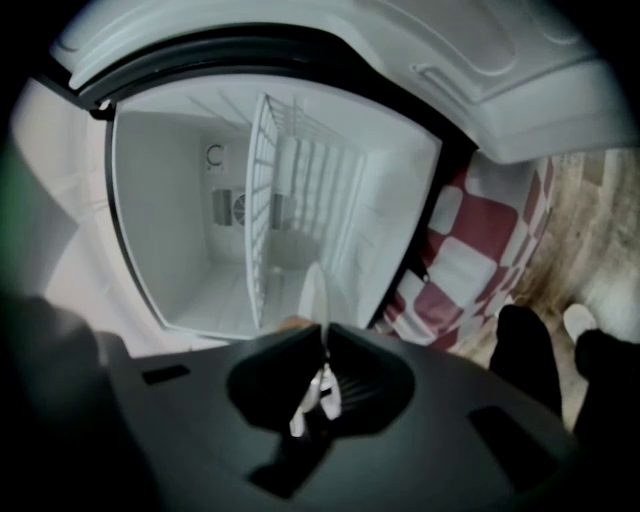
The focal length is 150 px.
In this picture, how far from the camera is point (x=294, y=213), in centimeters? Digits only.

35.6

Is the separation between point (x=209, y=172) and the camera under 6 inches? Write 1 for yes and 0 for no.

0

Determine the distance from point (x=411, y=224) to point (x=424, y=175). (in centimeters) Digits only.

6.9

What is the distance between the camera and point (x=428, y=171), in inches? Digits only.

6.2

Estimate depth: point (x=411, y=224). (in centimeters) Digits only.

19.2

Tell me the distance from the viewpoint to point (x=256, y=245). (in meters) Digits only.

0.211

